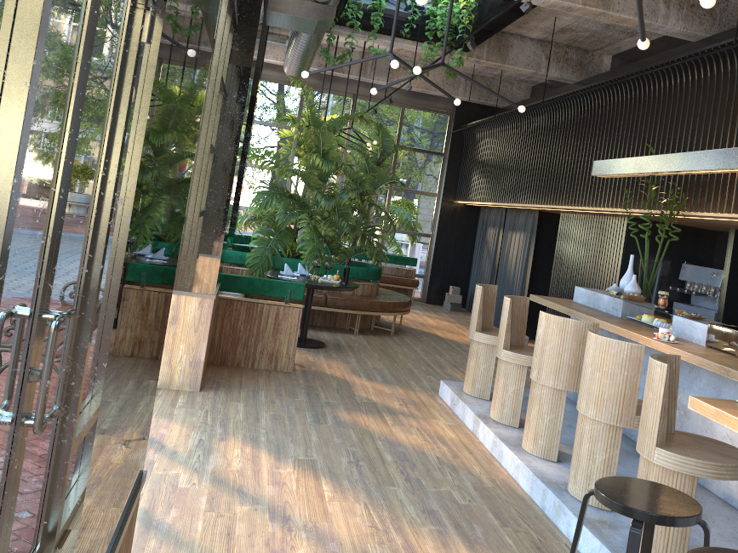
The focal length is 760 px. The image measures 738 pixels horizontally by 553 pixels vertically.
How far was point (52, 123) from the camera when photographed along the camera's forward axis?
4.13 ft

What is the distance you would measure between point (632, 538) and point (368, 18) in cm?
827

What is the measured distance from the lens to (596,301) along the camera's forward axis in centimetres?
689

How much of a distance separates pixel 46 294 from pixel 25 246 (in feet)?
0.28

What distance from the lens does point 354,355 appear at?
8674 mm

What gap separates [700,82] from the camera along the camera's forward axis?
21.6 ft

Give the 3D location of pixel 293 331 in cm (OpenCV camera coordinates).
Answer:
(-71, 51, 738)

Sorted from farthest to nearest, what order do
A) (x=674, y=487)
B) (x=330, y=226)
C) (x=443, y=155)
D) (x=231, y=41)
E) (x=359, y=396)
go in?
(x=443, y=155) → (x=330, y=226) → (x=359, y=396) → (x=231, y=41) → (x=674, y=487)

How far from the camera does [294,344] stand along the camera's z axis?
24.3 ft

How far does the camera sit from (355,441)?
5.53 m

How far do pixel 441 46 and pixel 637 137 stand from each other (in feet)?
11.9

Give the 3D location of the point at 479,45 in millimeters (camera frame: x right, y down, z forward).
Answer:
(1547, -3258, 10342)

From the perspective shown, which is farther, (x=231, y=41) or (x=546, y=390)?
(x=231, y=41)

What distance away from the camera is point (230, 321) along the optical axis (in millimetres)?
7283

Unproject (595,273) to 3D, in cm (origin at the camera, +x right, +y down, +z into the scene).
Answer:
(286, -3, 939)

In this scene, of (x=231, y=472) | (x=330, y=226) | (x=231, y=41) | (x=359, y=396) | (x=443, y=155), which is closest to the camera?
(x=231, y=472)

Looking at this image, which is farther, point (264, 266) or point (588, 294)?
point (264, 266)

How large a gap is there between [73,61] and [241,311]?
20.1 feet

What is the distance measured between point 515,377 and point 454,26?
5.65 m

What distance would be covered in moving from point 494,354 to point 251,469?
2.66m

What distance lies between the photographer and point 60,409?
1.31 metres

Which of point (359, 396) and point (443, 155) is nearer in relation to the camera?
point (359, 396)

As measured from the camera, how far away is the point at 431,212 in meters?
14.8
